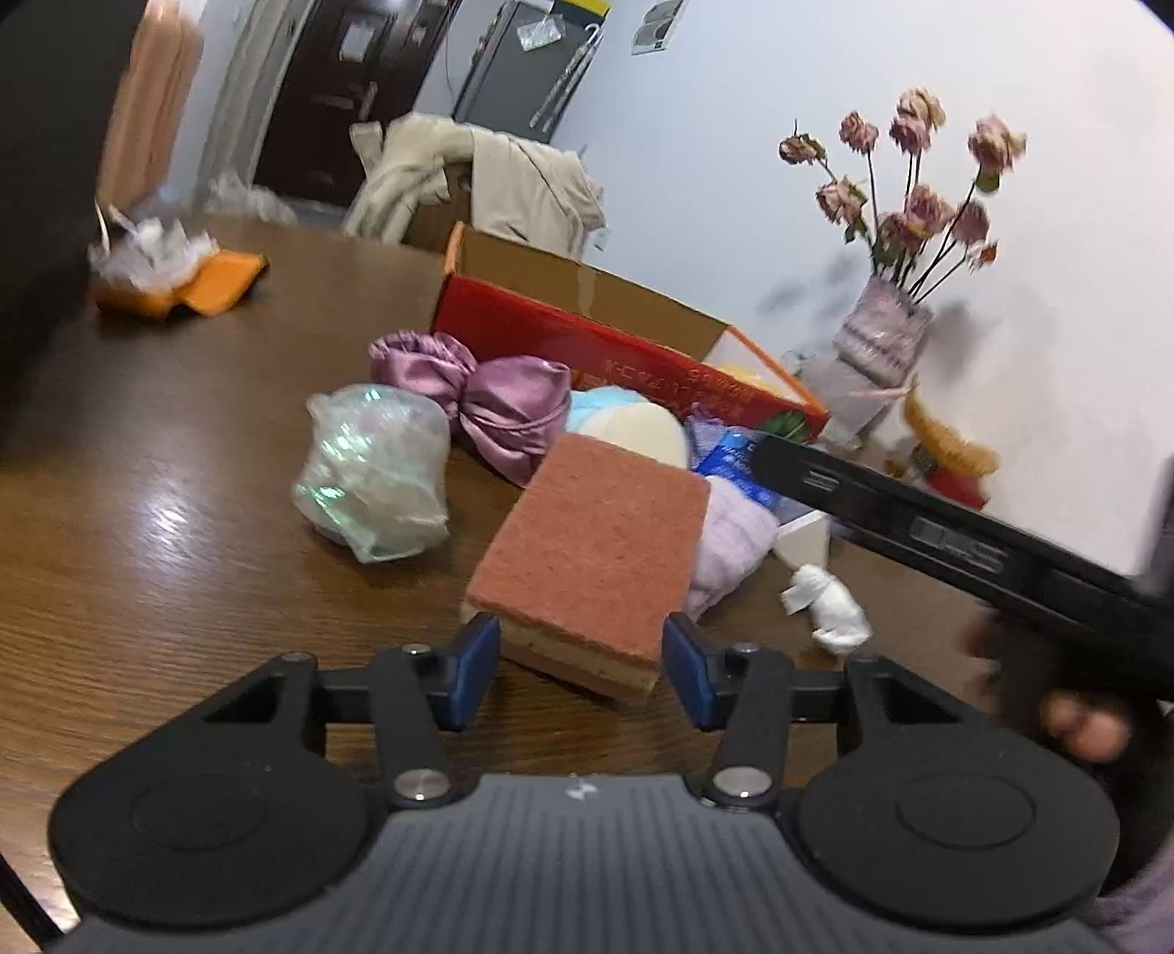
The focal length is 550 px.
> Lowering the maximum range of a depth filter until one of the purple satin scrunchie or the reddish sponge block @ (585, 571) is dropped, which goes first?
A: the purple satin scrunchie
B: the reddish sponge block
A
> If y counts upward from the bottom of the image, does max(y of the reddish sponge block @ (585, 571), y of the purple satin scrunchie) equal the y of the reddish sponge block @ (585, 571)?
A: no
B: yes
A
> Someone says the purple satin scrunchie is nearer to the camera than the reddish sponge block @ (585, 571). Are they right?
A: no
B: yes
A
